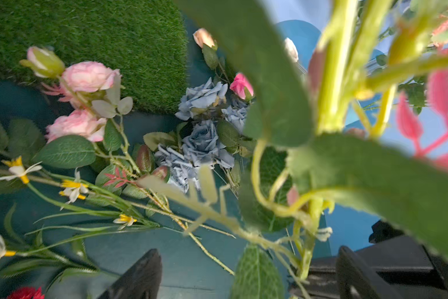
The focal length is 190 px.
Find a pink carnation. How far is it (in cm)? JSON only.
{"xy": [88, 77], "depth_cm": 22.5}
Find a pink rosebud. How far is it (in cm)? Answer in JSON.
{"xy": [80, 123], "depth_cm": 22.3}
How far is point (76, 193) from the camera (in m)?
0.221
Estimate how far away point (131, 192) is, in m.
0.281
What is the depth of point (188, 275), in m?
0.323
